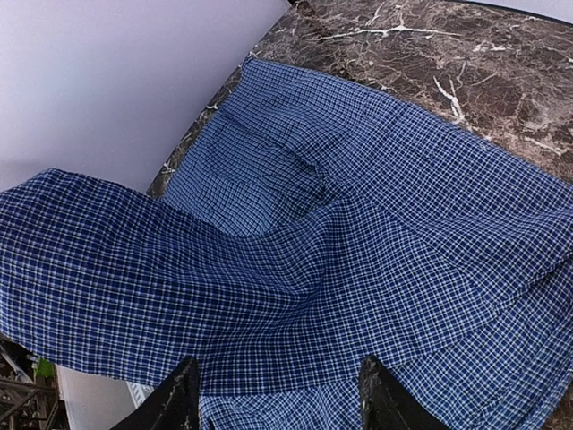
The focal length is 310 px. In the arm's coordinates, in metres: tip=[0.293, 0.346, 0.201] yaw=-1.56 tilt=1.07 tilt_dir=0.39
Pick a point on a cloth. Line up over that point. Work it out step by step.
Cloth: at (333, 227)
Where the gripper would land: (400, 362)
Gap right in the image ≈ -0.047 m
Gap up in the image ≈ 0.134 m
Image right, in the arm's axes = (cos(yaw), sin(yaw)) = (cos(-1.56), sin(-1.56)) = (0.011, -1.000)
Image up, in the arm's axes = (-sin(yaw), cos(yaw)) = (1.000, 0.011)
Move = gap right × image right + gap up × image up = -0.047 × (0.011, -1.000) + 0.134 × (1.000, 0.011) = (0.133, 0.048) m
New position = tip + move = (0.293, 0.346) + (0.133, 0.048) = (0.426, 0.394) m
Distance to move = √(0.133² + 0.048²) = 0.141 m
Lined up before moving (within 0.02 m)? 0.141 ≥ 0.02, so no
